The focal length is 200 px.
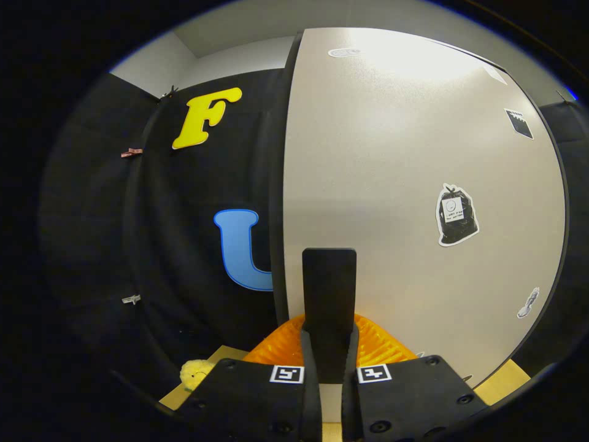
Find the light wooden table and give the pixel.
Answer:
(504, 380)

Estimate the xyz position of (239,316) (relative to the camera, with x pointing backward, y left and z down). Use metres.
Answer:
(-0.622, 0.211, 0.378)

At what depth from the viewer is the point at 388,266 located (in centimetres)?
13.6

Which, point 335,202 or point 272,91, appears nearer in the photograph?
point 335,202

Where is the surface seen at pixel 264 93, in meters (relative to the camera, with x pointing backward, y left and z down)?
(-0.613, 0.142, -0.554)

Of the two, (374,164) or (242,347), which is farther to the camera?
(242,347)

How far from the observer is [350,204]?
142mm

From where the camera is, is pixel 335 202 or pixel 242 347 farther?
pixel 242 347

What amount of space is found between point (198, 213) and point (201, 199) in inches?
2.17

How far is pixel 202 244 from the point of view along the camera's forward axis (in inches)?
25.16

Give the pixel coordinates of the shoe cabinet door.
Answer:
(412,185)

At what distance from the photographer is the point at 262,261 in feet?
1.989

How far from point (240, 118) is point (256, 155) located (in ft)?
0.654

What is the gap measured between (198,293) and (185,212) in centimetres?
33.2

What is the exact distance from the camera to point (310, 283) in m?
0.115

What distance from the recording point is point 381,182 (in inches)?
5.36

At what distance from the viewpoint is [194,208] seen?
0.642m

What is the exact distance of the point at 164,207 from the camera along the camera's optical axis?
0.641 metres

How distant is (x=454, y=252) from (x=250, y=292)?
615 mm
